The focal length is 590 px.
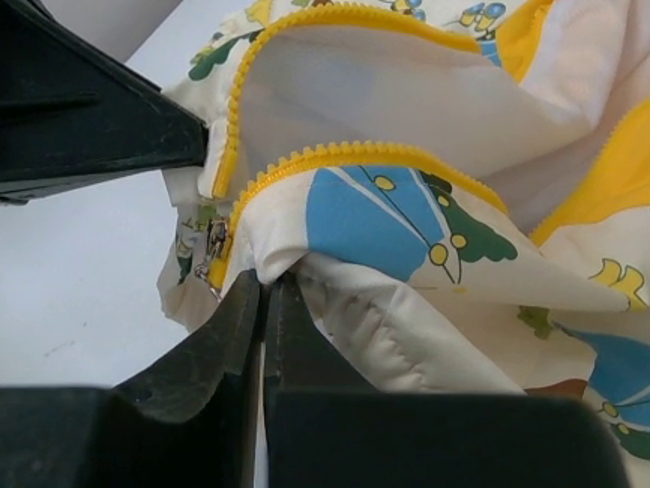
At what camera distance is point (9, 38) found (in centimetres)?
17.2

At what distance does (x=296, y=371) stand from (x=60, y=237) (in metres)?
0.49

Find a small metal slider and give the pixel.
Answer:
[218, 234]

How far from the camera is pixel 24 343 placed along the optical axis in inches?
17.75

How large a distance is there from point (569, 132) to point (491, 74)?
0.229 ft

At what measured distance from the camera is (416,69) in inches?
7.46

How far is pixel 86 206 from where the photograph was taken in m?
0.52

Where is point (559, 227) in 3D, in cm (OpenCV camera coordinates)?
(9.8, -0.7, 25.3)

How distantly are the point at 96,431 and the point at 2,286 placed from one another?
558 mm

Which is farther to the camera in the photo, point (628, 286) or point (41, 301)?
point (41, 301)

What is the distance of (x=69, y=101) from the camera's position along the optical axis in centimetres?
17.2

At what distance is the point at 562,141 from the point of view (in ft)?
0.85

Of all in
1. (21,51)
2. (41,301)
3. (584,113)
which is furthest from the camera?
(41,301)

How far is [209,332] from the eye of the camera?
102 mm

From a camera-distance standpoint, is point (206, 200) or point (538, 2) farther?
point (538, 2)

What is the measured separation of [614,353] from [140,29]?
65.9 centimetres

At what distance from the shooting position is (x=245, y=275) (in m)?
0.14

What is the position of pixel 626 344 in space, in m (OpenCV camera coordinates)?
(0.107, 0.036, 0.218)
